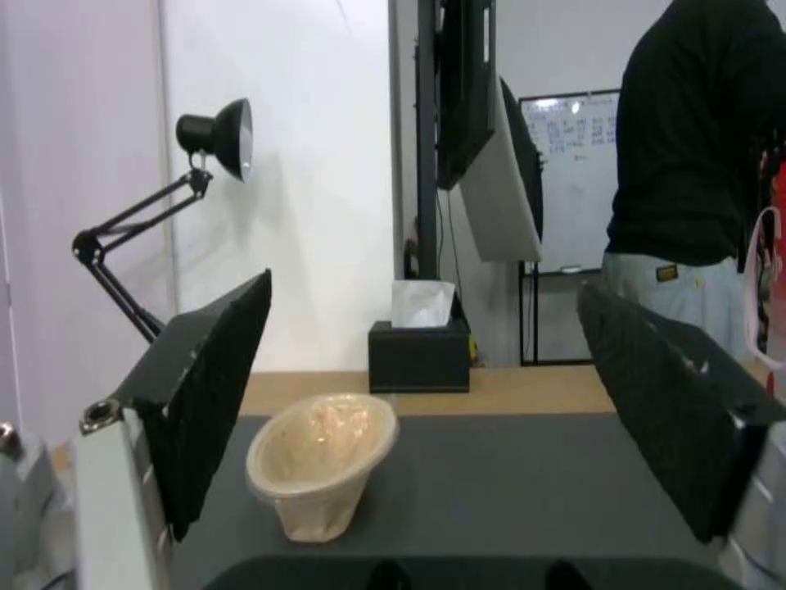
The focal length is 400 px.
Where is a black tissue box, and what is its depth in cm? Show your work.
Location: (410, 359)
Edges: (368, 357), (469, 356)
Size in pixels = √((469 − 368)² + (357 − 356)²) = 101 px
Real size ≈ 19.6 cm
Depth = focal length × real size ÷ size in pixels = 400 × 19.6 ÷ 101 = 77.6 cm
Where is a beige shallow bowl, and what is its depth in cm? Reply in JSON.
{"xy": [312, 457], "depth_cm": 48.8}
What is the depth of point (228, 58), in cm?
91.8
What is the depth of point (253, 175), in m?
0.936
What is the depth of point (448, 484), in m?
0.479
